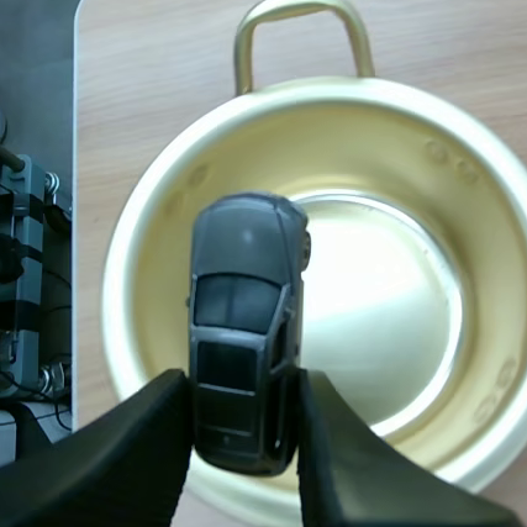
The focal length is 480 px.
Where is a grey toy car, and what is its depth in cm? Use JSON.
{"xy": [243, 302], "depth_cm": 10.2}
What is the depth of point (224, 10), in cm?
29.7
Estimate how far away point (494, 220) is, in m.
0.18
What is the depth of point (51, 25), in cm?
127.2
